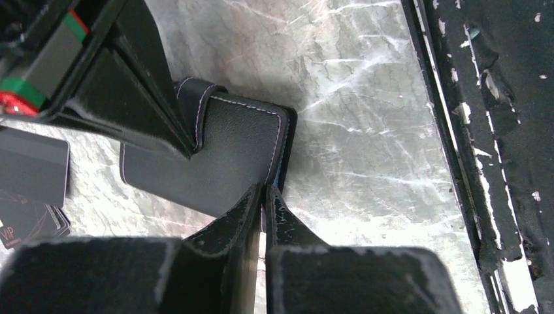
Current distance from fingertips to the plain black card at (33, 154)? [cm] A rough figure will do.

21 cm

